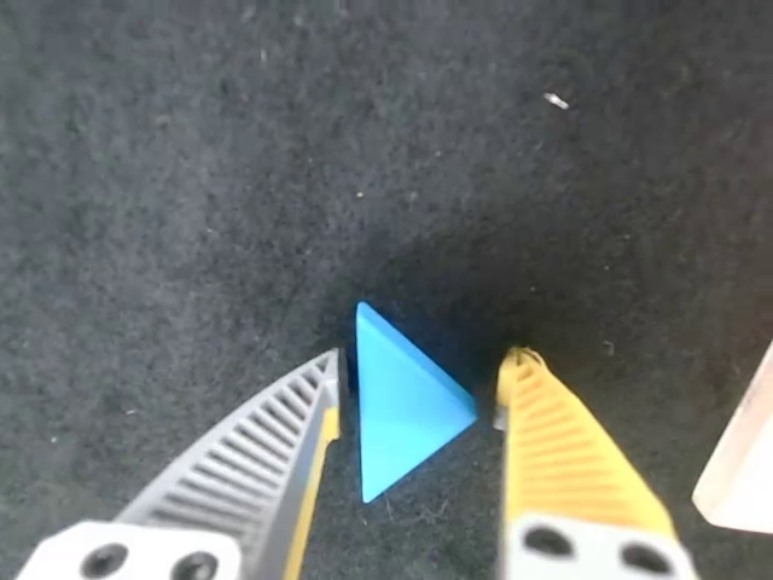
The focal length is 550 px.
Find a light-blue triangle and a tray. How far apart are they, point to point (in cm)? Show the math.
Light-blue triangle: pixel (405, 405), depth ≈ 11.2 cm
Tray: pixel (739, 473), depth ≈ 11.9 cm
Offset in the image plane ≈ 7.5 cm
Depth offset = 11.9 − 11.2 = 0.7 cm
Straight-line distance = √(offset in the image plane² + depth offset²) = √(7.5² + 0.7²) = 7.5 cm
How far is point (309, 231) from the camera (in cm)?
10.3
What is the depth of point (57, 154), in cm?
9.7
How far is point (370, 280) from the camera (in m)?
0.11
